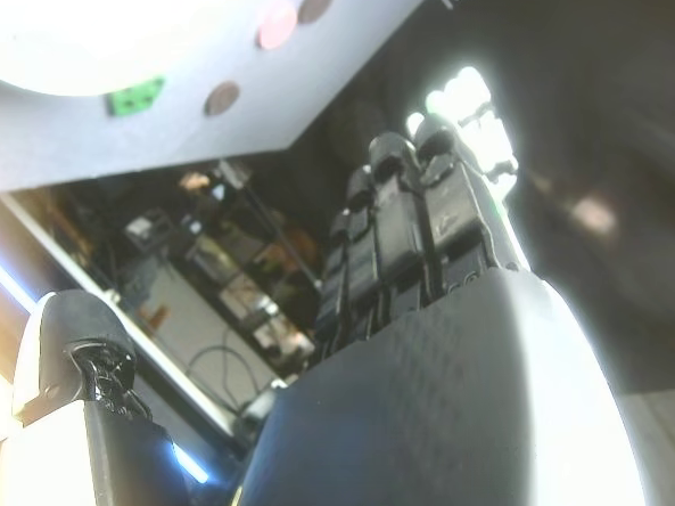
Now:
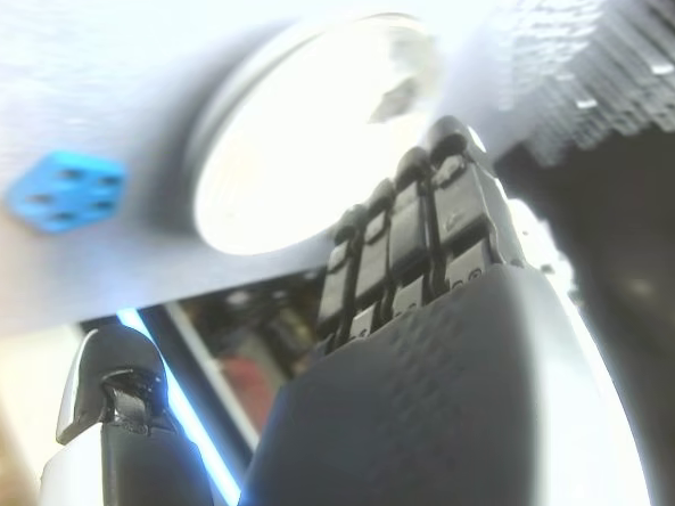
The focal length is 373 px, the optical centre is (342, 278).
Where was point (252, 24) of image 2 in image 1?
out of view
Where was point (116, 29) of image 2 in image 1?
out of view
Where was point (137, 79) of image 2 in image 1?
out of view
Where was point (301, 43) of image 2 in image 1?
out of view
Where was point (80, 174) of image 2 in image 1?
out of view
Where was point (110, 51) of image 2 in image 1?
out of view
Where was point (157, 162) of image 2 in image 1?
out of view
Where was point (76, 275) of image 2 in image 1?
out of view
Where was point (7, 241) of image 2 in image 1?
out of view
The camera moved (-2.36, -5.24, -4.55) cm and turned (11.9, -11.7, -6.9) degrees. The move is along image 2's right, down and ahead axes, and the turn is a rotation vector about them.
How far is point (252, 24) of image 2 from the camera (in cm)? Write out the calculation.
In image 1: out of view, so can't triangulate
Estimated depth ~ 17.0 cm
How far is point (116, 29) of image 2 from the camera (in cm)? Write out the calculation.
In image 1: out of view, so can't triangulate
Estimated depth ~ 13.6 cm
